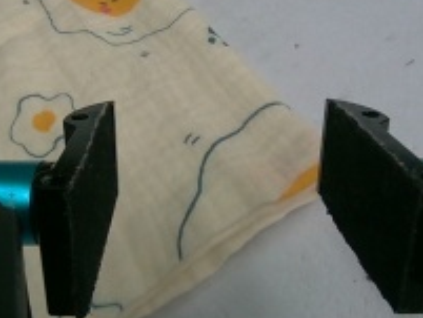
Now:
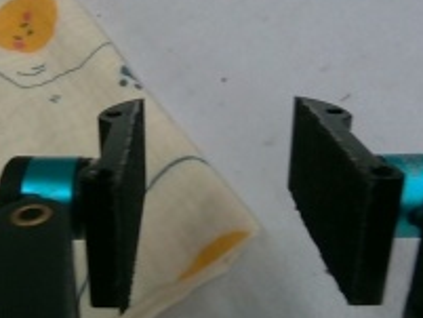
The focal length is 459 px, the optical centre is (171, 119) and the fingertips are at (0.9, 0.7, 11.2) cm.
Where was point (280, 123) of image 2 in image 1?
[353, 81]
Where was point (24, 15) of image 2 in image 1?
out of view
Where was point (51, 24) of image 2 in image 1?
out of view
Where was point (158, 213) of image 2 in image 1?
[253, 148]
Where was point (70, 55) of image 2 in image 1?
[157, 18]
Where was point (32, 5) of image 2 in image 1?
out of view
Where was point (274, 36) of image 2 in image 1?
[340, 11]
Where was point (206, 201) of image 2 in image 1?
[298, 137]
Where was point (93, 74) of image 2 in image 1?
[181, 33]
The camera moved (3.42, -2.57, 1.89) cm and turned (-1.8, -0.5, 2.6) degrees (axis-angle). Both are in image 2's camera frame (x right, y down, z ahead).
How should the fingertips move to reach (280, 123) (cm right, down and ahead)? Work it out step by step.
Same point in image 1: (353, 81)
Lens distortion: small
Corrected for the turn = (353, 81) rotated by (1.8, 0.5, -2.6) degrees = (356, 58)
Parallax in x = 356 - 280 = 76 px
Pixels from centre = 356 - 171 = 185 px
Depth = (focal length * move right - pixels from centre * move ahead) / parallax = (459 * 3.42 - 185 * 1.89) / 76 = (1569.78 - 349.65) / 76 = 1220.13 / 76 = 16.1 cm
Right of the camera = (x - centre x) * depth / focal length = (280 - 171) * 16.1 / 459 = 3.8 cm
Down from the camera = (y - centre y) * depth / focal length = (123 - 119) * 16.1 / 459 = 0.1 cm
From the fingertips = (right, down, depth) - fingertips = (3.8, 0.1, 16.1) - (0.9, 0.7, 11.2) = (2.9, -0.6, 4.9) cm
Between the fingers? no
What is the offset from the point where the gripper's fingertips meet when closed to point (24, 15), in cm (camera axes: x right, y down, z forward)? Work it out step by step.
Same point in image 1: out of view, so can't triangulate
Depth: about 20.0 cm
Right of the camera = (x - centre x) * depth / focal length = (24 - 171) * 20.0 / 459 = -6.4 cm
Down from the camera = (y - centre y) * depth / focal length = (15 - 119) * 20.0 / 459 = -4.5 cm
From the fingertips = (right, down, depth) - fingertips = (-6.4, -4.5, 20.0) - (0.9, 0.7, 11.2) = (-7.3, -5.2, 8.8) cm
Between the fingers? no
